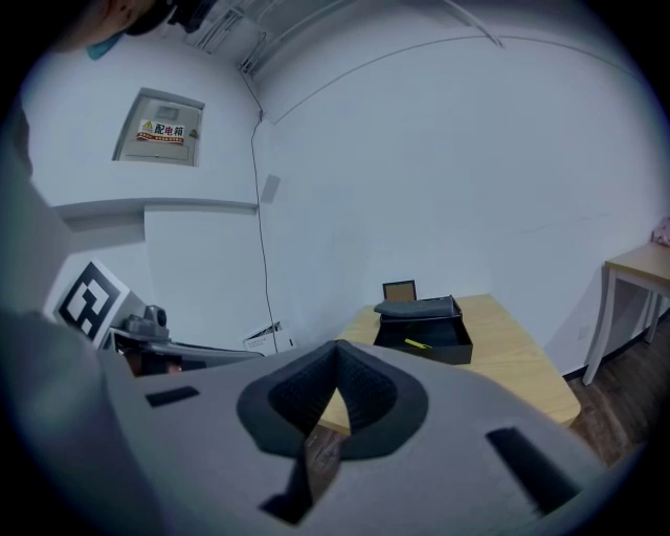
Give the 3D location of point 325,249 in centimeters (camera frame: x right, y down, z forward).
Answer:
(-6.1, -8.5, 88.1)

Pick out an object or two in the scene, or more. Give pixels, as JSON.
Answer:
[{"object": "yellow sticker", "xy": [418, 344]}]

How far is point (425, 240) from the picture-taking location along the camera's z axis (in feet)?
2.058

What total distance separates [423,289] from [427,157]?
592 mm

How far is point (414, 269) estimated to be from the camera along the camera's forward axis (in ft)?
2.195

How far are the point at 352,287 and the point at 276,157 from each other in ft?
3.428

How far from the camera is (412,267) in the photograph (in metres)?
0.670

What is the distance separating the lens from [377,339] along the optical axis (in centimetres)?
41.6

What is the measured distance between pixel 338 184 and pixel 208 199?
2.360ft

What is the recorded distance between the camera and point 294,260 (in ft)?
3.282

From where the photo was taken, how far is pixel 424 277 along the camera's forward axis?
0.650 m

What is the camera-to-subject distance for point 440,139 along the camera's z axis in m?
0.513

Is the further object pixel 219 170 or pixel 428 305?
pixel 219 170

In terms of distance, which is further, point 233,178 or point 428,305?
point 233,178

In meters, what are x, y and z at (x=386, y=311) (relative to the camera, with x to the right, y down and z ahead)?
(0.163, 0.150, 0.483)

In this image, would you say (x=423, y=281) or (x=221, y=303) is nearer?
(x=423, y=281)

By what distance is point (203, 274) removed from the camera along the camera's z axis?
675 mm

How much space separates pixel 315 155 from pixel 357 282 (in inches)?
30.64
